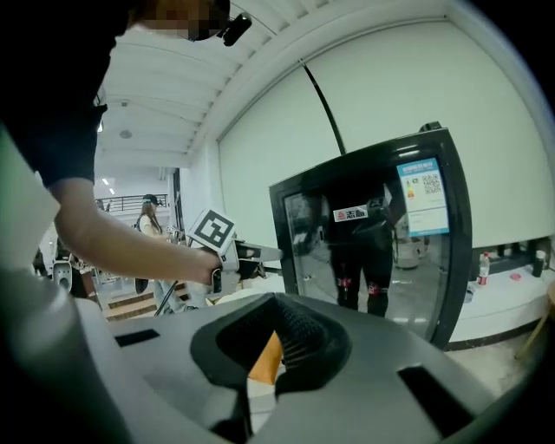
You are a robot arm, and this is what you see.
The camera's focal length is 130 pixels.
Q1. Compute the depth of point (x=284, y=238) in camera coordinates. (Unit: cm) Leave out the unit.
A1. 30.5

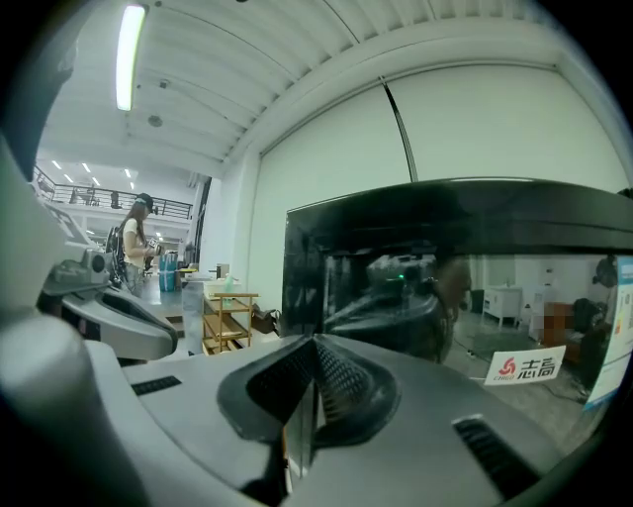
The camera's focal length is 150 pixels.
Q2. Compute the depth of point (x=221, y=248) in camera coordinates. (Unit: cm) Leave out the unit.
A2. 182.7

